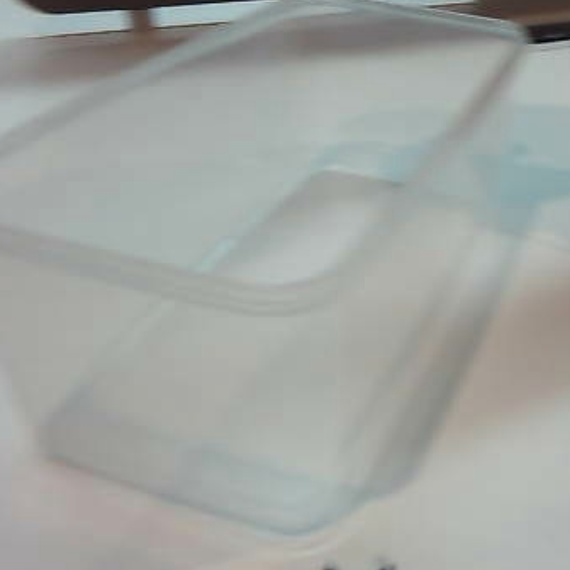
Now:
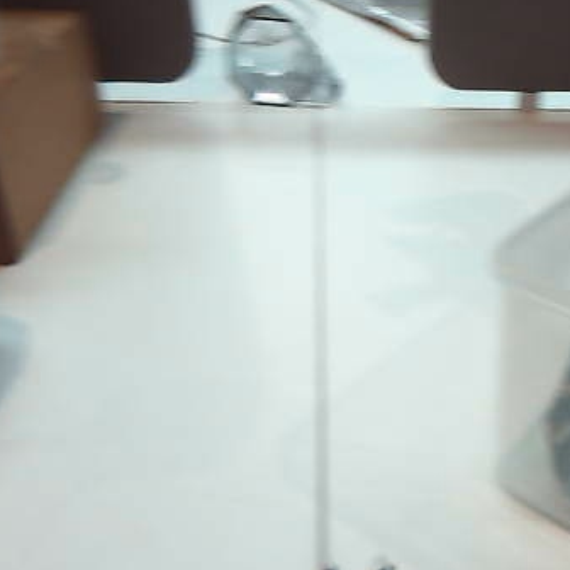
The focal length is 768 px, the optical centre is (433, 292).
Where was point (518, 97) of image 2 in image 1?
[127, 16]
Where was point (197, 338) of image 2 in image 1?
out of view
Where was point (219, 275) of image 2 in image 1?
out of view
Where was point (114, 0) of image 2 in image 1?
out of view
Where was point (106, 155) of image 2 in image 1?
out of view
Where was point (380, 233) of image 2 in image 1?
out of view
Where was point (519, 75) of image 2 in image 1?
out of view
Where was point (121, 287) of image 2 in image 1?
out of view
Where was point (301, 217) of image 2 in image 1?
out of view
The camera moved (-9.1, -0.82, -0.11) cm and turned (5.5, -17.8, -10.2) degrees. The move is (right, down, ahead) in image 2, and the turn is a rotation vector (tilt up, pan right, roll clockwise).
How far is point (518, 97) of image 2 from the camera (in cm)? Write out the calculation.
Same point in image 1: (127, 16)
Lens distortion: small
Corrected for the turn = (127, 16) rotated by (-5.5, 17.8, 10.2) degrees = (426, 86)
Parallax in x = 426 - 518 = -92 px
Pixels from centre = 426 - 433 = -7 px
Depth = (focal length * move right - pixels from centre * move ahead) / parallax = (768 * (-9.1) - (-7) * (-0.11)) / (-92) = (-6988.8 - 0.77) / (-92) = -6989.57 / (-92) = 76.0 cm
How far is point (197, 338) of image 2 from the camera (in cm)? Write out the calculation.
Same point in image 1: out of view, so can't triangulate
Depth by eye ~ 40.2 cm
